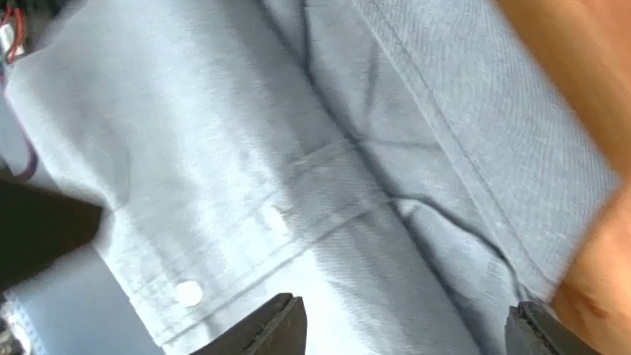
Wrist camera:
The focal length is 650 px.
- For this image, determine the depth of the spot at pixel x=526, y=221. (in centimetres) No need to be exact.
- 20 cm
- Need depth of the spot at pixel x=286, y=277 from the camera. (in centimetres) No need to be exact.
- 26 cm
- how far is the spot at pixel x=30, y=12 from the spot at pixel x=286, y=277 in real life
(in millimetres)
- 320 mm
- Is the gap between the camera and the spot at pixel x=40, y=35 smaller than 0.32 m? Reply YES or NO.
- NO
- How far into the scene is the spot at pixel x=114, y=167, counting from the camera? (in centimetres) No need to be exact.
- 31 cm
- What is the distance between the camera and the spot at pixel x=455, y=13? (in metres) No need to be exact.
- 0.20 m
